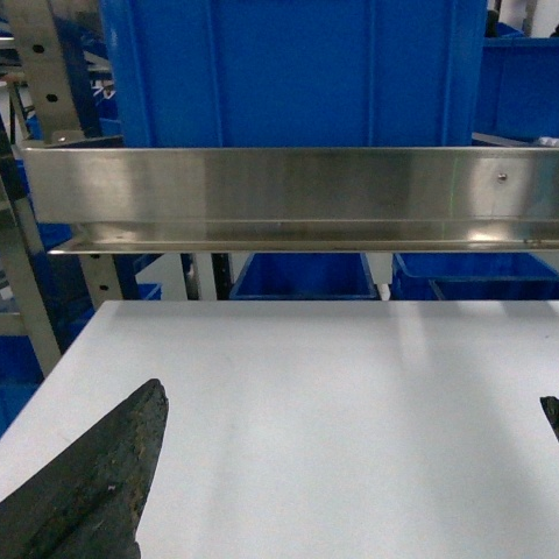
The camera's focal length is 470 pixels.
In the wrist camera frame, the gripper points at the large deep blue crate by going up.
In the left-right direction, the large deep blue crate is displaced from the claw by 0.037 meters left.
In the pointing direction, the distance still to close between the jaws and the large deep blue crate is 0.374 meters.
